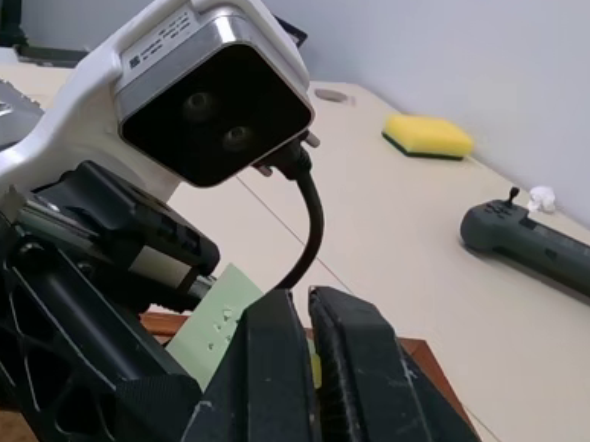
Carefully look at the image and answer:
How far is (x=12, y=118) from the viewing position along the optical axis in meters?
0.186

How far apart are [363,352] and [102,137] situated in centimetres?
11.2

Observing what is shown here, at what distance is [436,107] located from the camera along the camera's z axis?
0.850 m

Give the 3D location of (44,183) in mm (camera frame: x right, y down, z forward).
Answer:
(-67, -10, 156)

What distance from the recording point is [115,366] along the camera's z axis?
10.3cm

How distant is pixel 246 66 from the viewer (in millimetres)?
149

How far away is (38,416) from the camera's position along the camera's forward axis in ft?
0.366

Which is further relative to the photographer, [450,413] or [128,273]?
[128,273]

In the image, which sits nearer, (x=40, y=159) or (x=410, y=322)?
(x=40, y=159)

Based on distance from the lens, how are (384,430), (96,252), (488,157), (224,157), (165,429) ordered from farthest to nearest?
(488,157)
(224,157)
(96,252)
(165,429)
(384,430)

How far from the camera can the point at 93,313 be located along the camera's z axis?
0.115m

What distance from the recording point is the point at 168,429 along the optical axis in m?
0.094

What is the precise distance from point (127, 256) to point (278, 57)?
64 mm

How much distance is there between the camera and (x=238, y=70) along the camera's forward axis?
0.150 meters

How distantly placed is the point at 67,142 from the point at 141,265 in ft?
0.130

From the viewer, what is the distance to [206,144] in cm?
16.5

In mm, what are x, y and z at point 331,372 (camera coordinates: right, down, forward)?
(4, 19, 74)

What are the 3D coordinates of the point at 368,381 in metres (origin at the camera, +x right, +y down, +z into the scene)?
(0.008, 0.019, 0.069)

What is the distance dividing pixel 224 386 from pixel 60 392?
0.059 metres

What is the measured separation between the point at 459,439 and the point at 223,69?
4.26 inches

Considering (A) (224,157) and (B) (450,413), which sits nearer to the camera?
(B) (450,413)

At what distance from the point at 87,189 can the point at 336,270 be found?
1.079 ft

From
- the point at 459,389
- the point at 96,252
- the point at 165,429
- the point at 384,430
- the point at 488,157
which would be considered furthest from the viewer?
the point at 488,157
